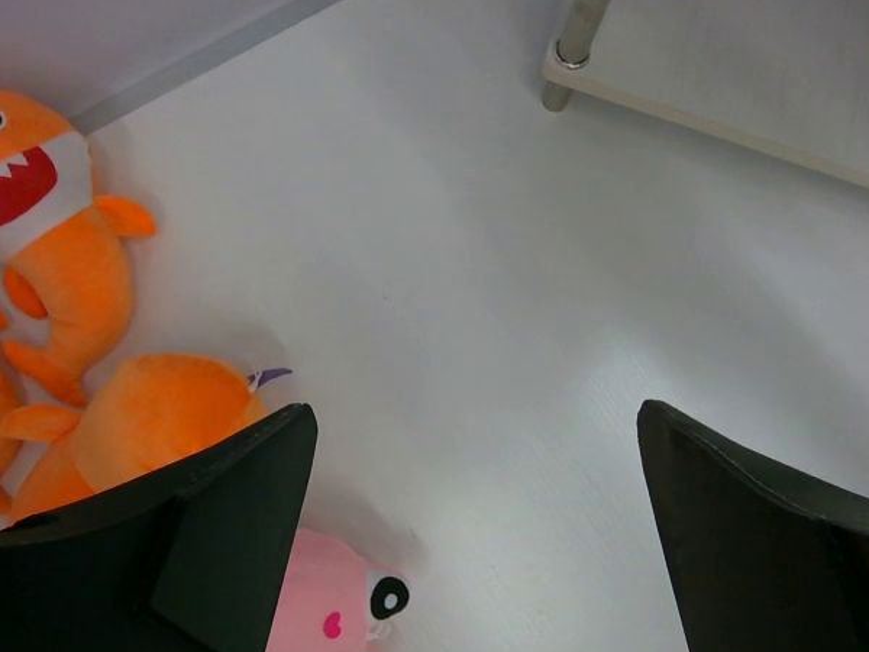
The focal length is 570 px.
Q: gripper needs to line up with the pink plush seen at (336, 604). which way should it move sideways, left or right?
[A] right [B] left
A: B
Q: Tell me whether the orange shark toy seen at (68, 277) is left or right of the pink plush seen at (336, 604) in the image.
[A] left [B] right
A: A
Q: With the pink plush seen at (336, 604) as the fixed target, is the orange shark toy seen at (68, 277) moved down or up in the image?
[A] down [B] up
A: A
